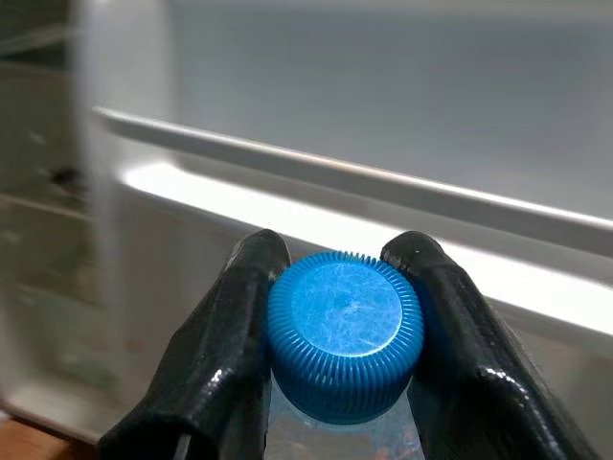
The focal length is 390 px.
Prompt: distance camera the cap at (345,332)
In cm, please. Roughly is fine. Just the number.
Response: 7

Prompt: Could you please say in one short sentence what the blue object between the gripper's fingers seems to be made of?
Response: It seems to be made of plastic.

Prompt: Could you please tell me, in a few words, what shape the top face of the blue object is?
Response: Round, like a circle

Prompt: Compare the spot at pixel (175,44) with the spot at pixel (238,300): which one is closer to the camera?
Response: spot at pixel (238,300)

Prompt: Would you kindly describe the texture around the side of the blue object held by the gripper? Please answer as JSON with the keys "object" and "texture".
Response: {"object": "blue object held by the gripper", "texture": "fine vertical ridges"}

